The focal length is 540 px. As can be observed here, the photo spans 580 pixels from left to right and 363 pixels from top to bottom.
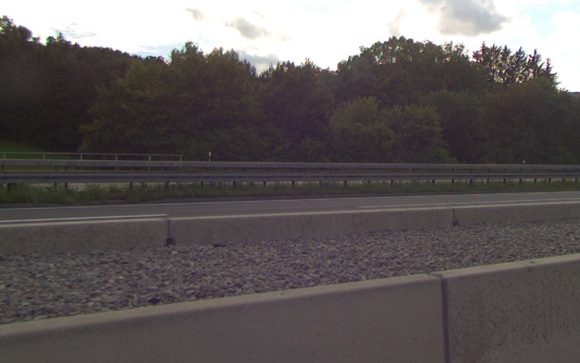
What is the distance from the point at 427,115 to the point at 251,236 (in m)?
48.5

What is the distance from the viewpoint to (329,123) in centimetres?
4516

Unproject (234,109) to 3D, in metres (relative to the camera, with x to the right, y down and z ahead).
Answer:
(-4.20, -5.30, 41.11)

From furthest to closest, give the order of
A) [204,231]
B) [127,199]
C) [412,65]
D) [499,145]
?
[412,65], [499,145], [127,199], [204,231]

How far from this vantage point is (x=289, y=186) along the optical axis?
2183 cm

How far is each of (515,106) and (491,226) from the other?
185ft

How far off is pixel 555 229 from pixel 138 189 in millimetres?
15182

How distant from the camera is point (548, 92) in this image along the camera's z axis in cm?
5621

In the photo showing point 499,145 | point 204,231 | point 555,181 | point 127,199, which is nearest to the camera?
point 204,231

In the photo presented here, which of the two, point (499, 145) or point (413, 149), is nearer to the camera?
point (413, 149)

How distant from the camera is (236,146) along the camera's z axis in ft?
130

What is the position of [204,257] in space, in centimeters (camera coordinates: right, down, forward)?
(-68, 58, 434)

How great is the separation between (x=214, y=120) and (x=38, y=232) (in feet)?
122

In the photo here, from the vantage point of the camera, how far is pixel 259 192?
820 inches

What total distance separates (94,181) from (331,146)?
87.0 ft

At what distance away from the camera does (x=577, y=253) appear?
4.93 meters

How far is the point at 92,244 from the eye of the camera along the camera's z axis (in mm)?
4556

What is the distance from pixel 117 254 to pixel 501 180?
1070 inches

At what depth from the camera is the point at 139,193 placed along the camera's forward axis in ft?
62.3

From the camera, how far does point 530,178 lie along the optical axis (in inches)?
1204

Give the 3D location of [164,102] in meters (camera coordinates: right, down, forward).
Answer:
(-9.40, -5.73, 40.66)

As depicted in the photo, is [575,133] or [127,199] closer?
[127,199]

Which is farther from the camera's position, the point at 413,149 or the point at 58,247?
the point at 413,149
